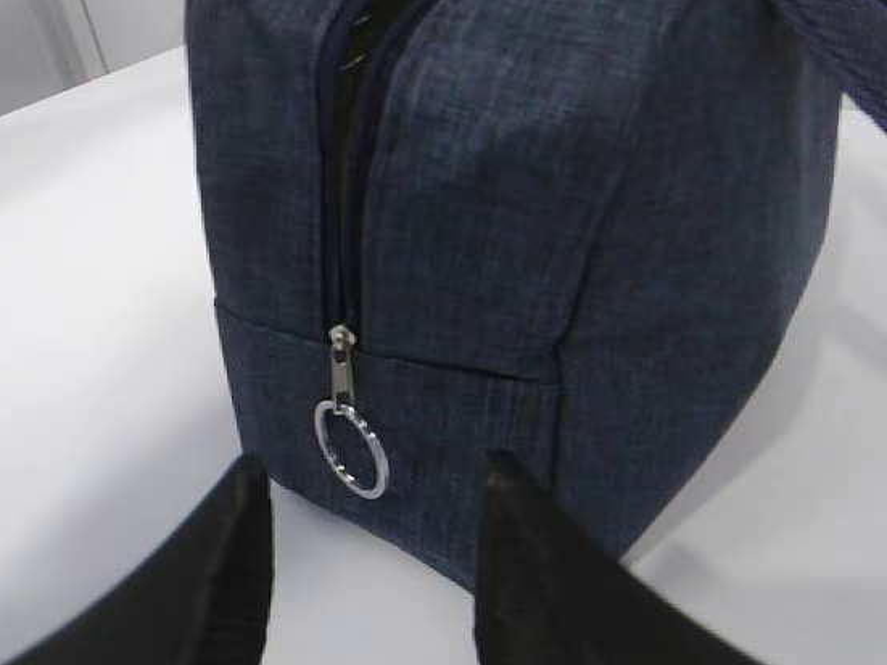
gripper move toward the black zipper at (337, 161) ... left by 1cm, then up by 4cm, then forward by 8cm
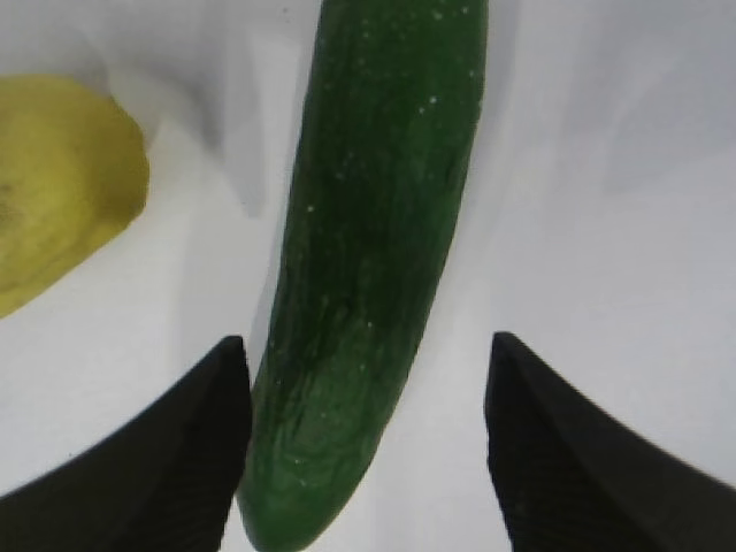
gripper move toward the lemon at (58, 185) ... left by 6cm, then up by 4cm, then forward by 2cm
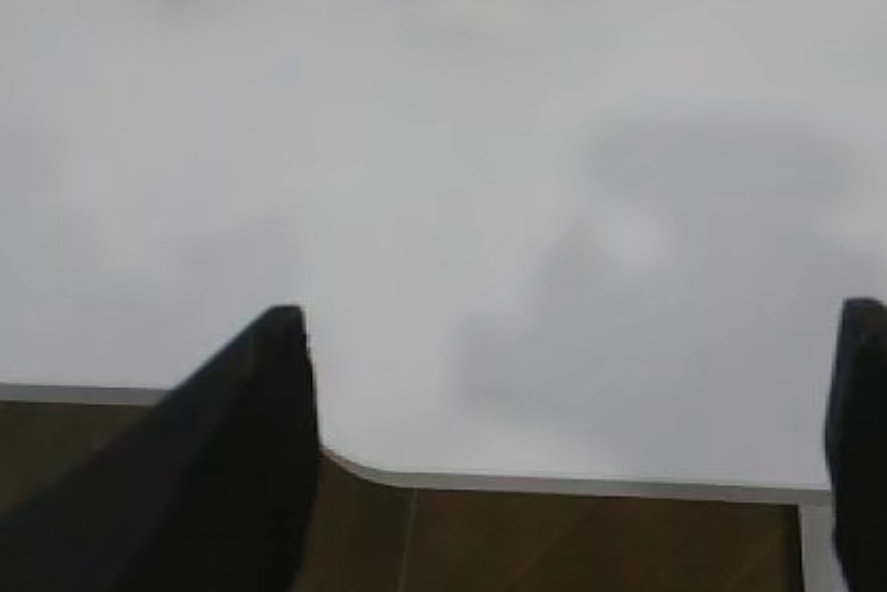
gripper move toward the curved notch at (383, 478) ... left by 6cm, then down by 17cm, then forward by 17cm
